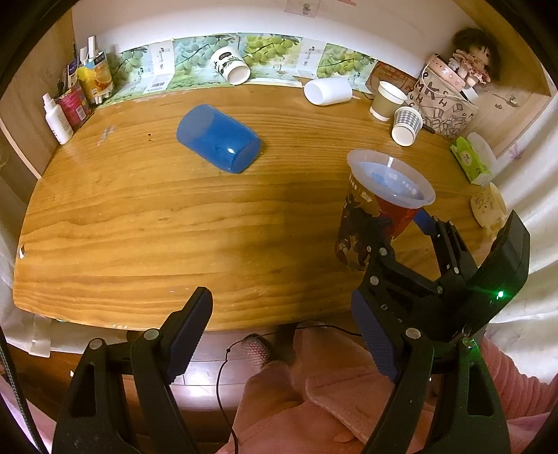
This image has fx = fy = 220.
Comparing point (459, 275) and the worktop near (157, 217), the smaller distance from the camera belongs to point (459, 275).
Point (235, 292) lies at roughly 219 mm from the camera.
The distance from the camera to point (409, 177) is 178 mm.
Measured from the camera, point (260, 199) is 268 mm away.
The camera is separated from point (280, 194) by 276 mm.
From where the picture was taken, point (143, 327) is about 183 mm away.
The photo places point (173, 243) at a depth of 226 mm.
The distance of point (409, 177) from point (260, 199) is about 177 mm.
